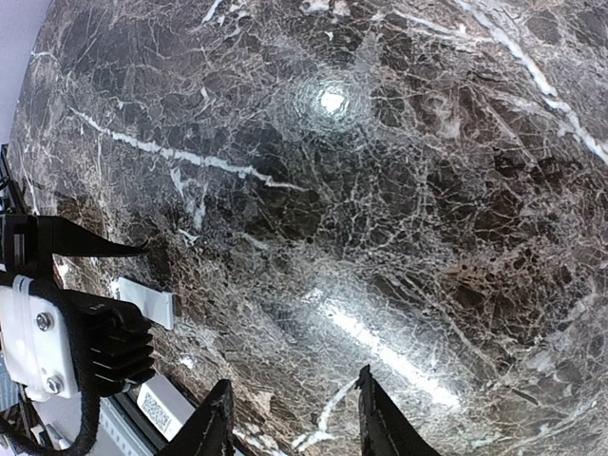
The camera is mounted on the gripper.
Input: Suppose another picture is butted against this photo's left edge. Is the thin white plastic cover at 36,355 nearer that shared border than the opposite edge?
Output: Yes.
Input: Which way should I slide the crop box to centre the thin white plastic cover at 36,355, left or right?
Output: Left.
